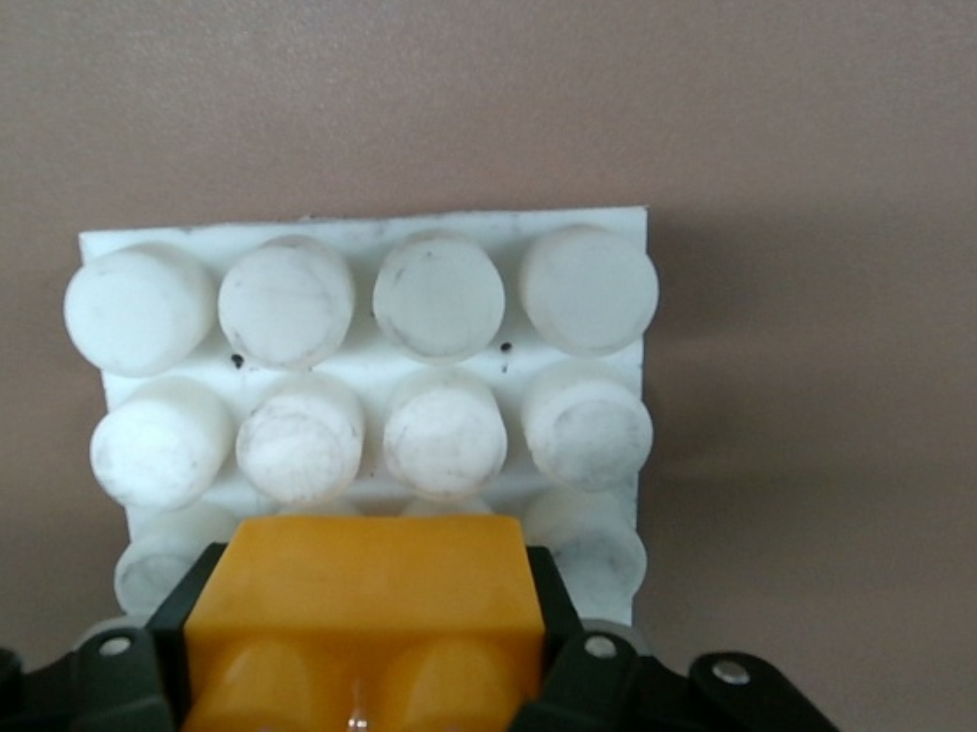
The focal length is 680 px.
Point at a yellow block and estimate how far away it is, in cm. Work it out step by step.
Position in the image: (383, 625)
Edge pixels: (186, 624), (542, 624)
Apparent size = 542 - 186 = 356 px
Actual size: about 5.9 cm
Distance = focal length * actual size / apparent size = 680 * 5.9 / 356 = 11.3 cm
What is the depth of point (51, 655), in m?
0.185
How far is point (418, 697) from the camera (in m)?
0.098
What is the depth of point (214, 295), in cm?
14.2
